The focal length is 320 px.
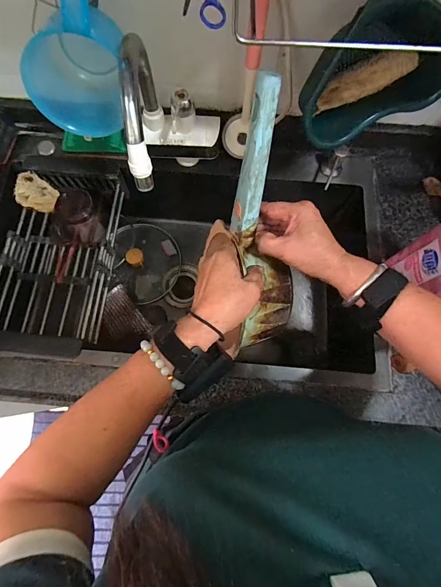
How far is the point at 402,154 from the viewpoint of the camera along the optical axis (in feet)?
2.100

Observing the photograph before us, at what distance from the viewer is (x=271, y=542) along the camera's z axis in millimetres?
180

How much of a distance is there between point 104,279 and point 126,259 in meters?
0.103

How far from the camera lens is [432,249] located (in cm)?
45.1

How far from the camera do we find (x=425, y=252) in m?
0.465

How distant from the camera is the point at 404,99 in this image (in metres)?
0.456

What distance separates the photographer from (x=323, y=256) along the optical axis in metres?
0.335

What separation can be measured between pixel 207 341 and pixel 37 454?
0.166m

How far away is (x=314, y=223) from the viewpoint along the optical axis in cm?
33.5

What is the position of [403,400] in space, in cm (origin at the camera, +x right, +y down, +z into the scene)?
(28.8, 16.8, 52.7)

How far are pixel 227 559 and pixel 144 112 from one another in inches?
22.77

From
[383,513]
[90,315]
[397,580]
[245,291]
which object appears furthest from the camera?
[90,315]

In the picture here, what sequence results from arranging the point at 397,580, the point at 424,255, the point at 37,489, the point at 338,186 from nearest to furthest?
the point at 397,580 < the point at 37,489 < the point at 424,255 < the point at 338,186

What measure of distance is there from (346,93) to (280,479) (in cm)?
47.4

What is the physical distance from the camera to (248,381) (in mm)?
529

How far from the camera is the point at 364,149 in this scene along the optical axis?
2.107 ft

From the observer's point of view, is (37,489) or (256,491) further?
(37,489)

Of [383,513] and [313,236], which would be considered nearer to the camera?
[383,513]

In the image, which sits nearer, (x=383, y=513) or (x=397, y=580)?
(x=397, y=580)

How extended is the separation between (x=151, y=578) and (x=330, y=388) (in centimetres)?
42.5

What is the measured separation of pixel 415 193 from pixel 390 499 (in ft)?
1.985

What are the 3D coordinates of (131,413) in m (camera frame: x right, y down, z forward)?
(-0.078, 0.104, 0.285)

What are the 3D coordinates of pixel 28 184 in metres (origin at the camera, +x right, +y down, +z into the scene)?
(-0.361, -0.207, 0.584)
